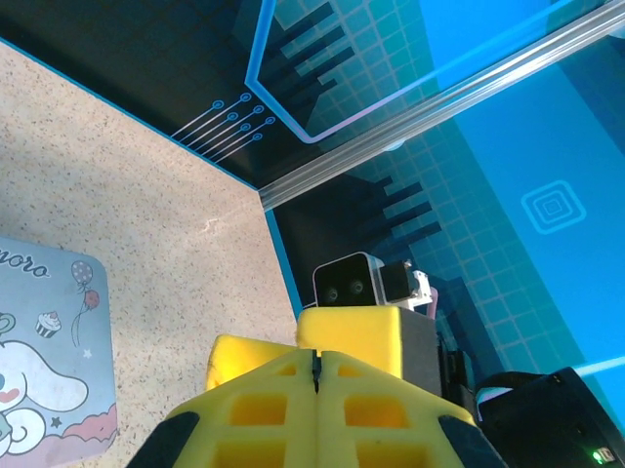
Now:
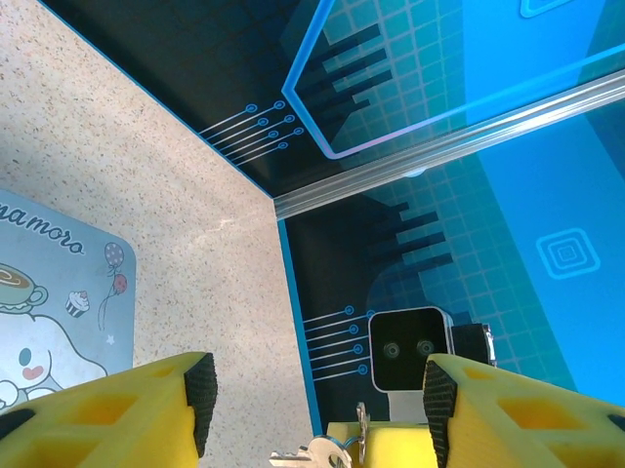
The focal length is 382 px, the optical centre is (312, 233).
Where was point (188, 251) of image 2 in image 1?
[172, 255]
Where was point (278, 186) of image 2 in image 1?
[262, 177]
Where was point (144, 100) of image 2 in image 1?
[106, 112]
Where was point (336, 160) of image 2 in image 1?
[314, 144]
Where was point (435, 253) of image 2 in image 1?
[423, 223]
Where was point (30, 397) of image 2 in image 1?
[9, 418]
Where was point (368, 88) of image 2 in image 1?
[332, 67]
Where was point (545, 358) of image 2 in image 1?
[540, 312]
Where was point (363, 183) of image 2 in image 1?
[345, 163]
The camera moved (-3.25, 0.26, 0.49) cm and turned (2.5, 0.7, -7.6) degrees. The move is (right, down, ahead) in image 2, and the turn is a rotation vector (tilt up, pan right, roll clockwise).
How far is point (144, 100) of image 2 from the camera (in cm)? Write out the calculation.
Match in image 1: (106, 112)
Lens distortion: small
Without the rotation = (106, 112) rotated by (-2.5, -0.7, 7.6) degrees = (120, 103)
Disparity in x = 120 - 144 = -24 px
Pixels from centre = 120 - 312 = -192 px
Depth = (focal length * move right - pixels from centre * move ahead) / disparity = (382 * (-3.25) - (-192) * 0.49) / (-24) = (-1241.5 - (-94.08)) / (-24) = -1147.42 / (-24) = 47.8 cm
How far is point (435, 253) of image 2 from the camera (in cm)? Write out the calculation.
Match in image 1: (423, 223)
Lens distortion: small
Without the rotation = (423, 223) rotated by (-2.5, -0.7, 7.6) degrees = (417, 254)
Disparity in x = 417 - 435 = -18 px
Pixels from centre = 417 - 312 = 105 px
Depth = (focal length * move right - pixels from centre * move ahead) / disparity = (382 * (-3.25) - 105 * 0.49) / (-18) = (-1241.5 - 51.45) / (-18) = -1292.95 / (-18) = 71.8 cm
